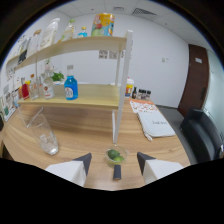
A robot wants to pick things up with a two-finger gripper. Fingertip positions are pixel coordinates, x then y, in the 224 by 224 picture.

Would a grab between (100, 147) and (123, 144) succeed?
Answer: No

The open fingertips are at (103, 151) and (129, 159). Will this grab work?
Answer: Yes

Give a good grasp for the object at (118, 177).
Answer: [[103, 163], [129, 159]]

